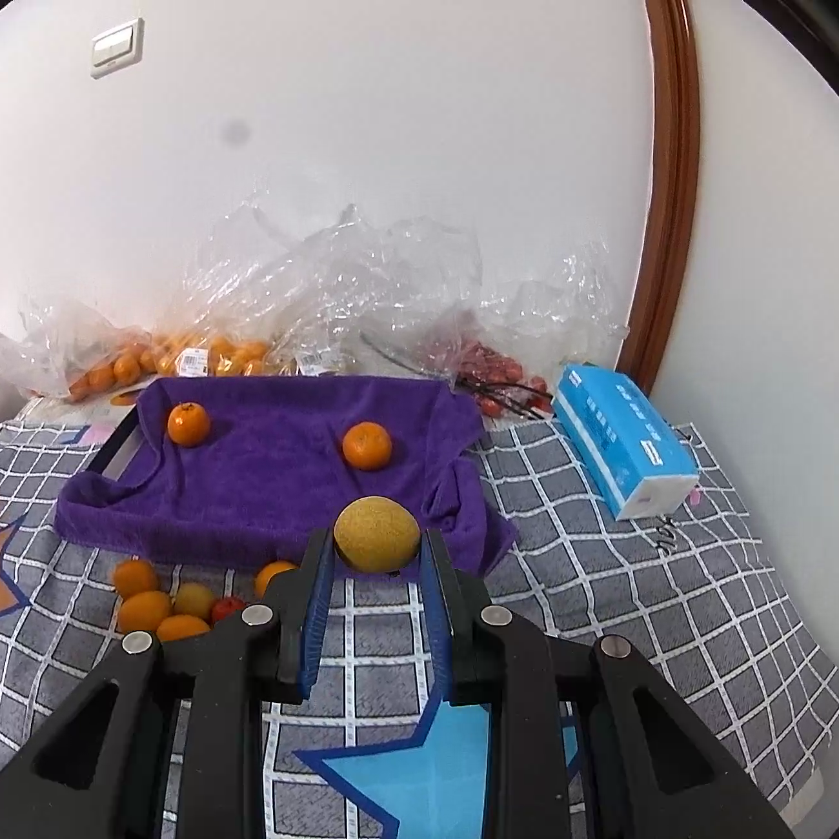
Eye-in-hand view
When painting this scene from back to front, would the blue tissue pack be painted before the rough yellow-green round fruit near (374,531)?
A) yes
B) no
A
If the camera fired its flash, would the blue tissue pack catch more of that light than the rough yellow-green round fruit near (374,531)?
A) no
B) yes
A
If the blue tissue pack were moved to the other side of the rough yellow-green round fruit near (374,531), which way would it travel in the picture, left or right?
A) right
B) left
B
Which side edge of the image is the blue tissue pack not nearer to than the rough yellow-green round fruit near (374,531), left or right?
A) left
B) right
A
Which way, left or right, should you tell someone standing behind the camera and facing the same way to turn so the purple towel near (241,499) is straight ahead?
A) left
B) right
A
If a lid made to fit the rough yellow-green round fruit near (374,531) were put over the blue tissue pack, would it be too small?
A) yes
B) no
A
